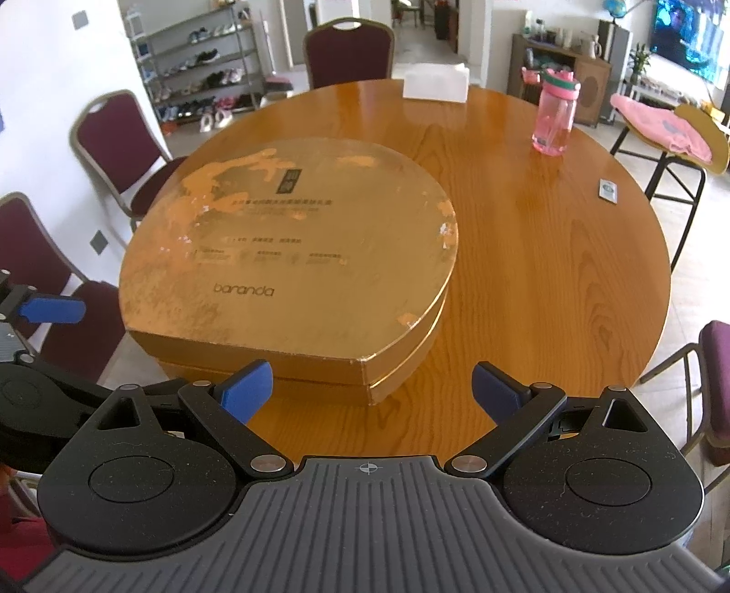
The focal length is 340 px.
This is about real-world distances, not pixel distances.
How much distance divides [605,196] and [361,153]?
1.494 ft

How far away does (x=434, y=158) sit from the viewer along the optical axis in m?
0.582

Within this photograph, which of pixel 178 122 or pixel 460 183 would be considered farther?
pixel 178 122

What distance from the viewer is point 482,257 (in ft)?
1.411

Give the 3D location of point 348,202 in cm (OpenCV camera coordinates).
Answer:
(-2.7, -9.6, 35.7)

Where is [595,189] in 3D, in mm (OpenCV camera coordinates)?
(418, -192, 521)

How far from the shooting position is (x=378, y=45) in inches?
46.22

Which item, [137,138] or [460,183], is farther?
[137,138]

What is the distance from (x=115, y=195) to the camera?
1.110m

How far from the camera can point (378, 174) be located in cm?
38.7

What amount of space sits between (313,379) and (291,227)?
155 millimetres

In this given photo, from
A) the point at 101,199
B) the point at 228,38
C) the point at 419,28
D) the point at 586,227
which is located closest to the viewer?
the point at 586,227

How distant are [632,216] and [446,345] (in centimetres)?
45.4

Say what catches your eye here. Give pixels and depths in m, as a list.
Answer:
- counter (548, 256): 0.427 m

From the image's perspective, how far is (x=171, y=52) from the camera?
87.18 inches

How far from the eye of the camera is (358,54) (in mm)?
1209

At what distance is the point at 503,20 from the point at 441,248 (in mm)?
3181

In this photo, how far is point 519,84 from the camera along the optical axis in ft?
7.625
